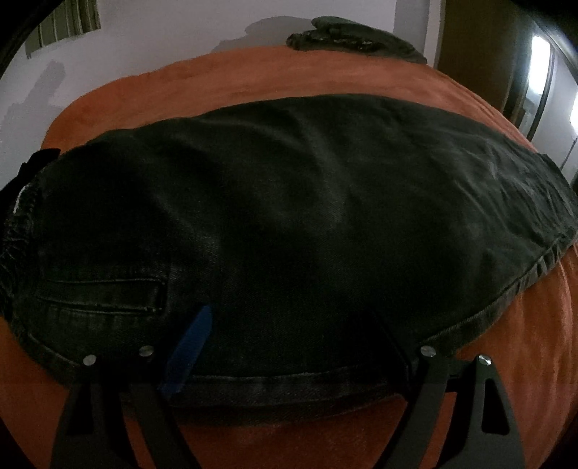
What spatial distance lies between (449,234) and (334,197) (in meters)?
0.092

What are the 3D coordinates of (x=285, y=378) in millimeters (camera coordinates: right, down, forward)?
(-1, 71, 101)

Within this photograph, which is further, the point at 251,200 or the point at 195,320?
the point at 251,200

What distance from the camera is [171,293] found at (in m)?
0.117

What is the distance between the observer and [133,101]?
369 millimetres

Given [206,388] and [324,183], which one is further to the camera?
[324,183]

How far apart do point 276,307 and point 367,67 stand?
0.603 m

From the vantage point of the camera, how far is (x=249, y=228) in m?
0.137

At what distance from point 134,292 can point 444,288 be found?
20.1 centimetres

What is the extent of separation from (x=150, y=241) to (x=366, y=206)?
0.485ft

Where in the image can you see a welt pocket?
(105, 294)

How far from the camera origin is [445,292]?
11.8 cm

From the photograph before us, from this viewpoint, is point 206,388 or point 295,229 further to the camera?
point 295,229

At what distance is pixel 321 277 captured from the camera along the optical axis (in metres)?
0.124

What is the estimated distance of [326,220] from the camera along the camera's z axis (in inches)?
5.41

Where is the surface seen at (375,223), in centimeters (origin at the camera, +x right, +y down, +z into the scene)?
(5.8, -1.2, 13.9)

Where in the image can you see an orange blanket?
(524, 318)

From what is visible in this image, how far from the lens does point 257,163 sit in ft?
0.508

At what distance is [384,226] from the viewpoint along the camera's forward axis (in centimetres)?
13.8
